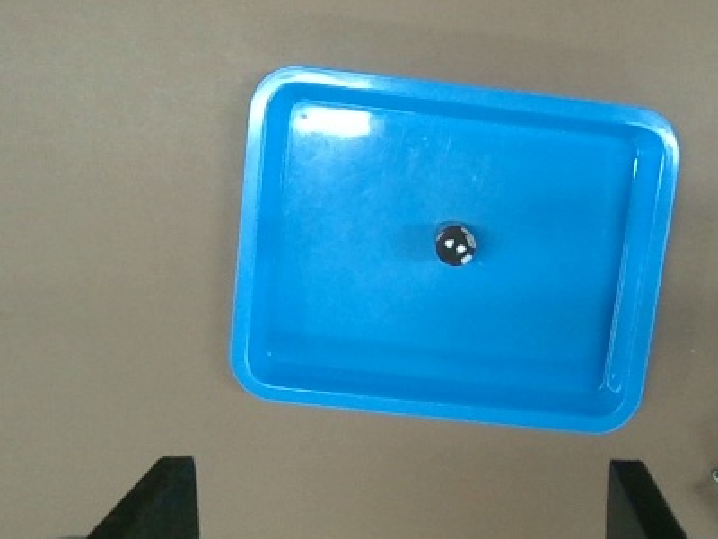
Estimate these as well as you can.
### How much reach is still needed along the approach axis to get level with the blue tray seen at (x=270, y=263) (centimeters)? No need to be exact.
40 cm

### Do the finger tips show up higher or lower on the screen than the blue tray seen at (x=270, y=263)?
Lower

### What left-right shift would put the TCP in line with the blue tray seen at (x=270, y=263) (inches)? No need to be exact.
Left: 5 in

